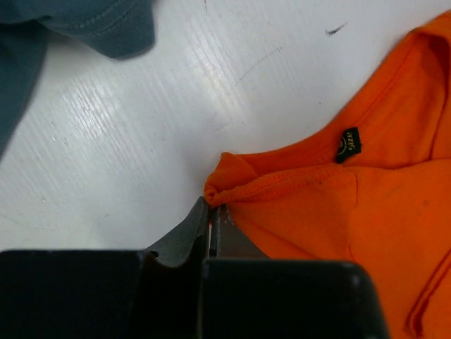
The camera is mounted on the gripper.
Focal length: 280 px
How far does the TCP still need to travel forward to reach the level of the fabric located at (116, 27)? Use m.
I'd say 0.050 metres.

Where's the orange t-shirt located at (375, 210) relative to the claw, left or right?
Easy: right.

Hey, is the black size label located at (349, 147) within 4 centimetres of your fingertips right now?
no

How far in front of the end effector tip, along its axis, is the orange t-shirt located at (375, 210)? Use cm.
Around 1.6 centimetres forward.

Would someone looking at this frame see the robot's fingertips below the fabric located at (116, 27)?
Yes.

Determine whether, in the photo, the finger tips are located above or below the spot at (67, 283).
In the photo, the finger tips are above the spot at (67, 283).

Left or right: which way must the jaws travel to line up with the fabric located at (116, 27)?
Hmm, left.

